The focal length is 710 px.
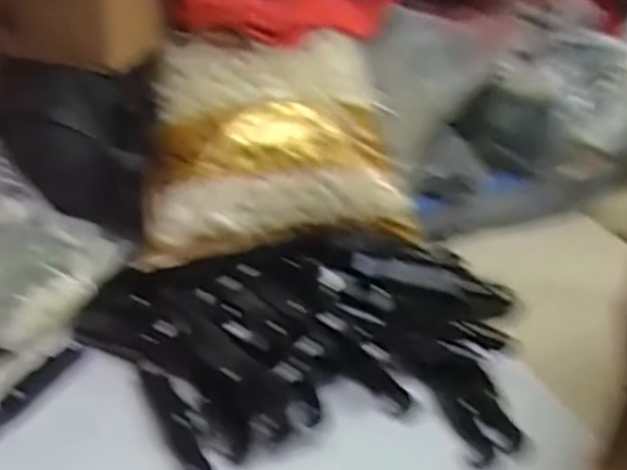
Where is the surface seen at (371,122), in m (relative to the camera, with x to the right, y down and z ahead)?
(0.050, -0.098, 0.628)

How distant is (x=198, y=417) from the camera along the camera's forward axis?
0.511 meters

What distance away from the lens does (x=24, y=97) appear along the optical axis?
0.598m

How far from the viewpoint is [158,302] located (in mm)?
593

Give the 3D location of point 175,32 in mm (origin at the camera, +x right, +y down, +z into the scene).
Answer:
(-122, -179, 631)

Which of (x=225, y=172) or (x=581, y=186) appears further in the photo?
(x=581, y=186)

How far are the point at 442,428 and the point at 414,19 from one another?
1.324 feet

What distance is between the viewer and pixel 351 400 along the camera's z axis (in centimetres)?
55.4

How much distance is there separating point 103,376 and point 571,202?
22.00 inches

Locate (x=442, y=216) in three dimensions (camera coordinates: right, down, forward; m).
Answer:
(0.131, -0.019, 0.728)

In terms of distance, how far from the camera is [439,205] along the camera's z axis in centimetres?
70.7

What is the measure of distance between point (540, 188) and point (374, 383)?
1.115 feet

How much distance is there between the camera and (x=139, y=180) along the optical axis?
59.4 centimetres

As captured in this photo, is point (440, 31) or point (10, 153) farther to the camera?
point (440, 31)

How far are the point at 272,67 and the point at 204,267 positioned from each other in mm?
177

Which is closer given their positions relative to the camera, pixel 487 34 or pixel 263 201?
pixel 263 201

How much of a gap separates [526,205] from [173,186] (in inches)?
16.05

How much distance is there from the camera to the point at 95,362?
0.552 metres

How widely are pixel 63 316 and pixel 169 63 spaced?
242 mm

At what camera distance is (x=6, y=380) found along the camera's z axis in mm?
517

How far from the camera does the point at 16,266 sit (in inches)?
21.48
